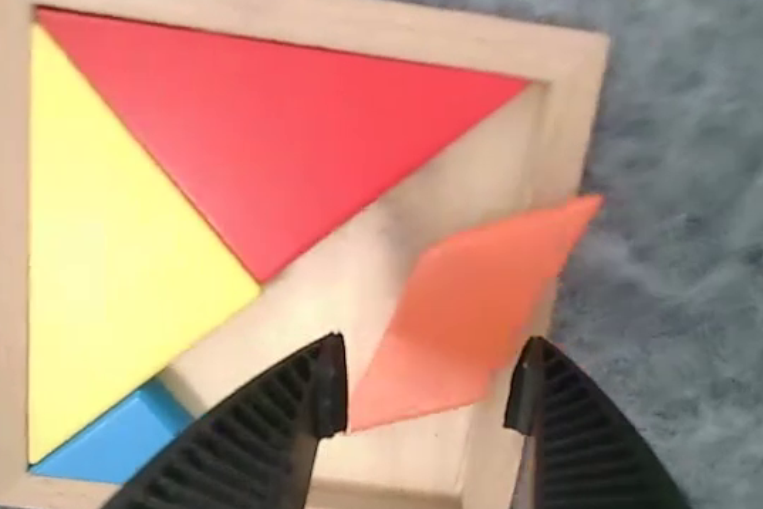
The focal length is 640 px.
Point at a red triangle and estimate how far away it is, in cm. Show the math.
Pixel: (272, 125)
Edge pixels: (250, 270), (283, 44)
Size in pixels = √((283 − 250)² + (270 − 44)²) = 228 px
Physical size ≈ 4.6 cm
Depth = focal length × physical size / size in pixels = 640 × 4.6 / 228 = 12.9 cm
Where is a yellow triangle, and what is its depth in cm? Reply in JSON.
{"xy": [115, 240], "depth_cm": 13.4}
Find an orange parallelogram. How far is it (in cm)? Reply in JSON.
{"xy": [462, 304], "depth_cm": 12.9}
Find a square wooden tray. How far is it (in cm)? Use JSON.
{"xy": [286, 7], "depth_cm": 12.3}
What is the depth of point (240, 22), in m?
0.123
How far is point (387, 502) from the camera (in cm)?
15.3
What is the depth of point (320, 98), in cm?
12.6
